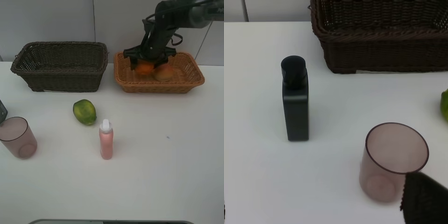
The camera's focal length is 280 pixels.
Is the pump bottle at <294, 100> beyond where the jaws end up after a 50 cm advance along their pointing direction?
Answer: No
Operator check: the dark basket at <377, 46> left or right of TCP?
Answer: right
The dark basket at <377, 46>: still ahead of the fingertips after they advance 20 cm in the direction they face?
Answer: Yes
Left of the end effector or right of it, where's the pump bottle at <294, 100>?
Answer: left
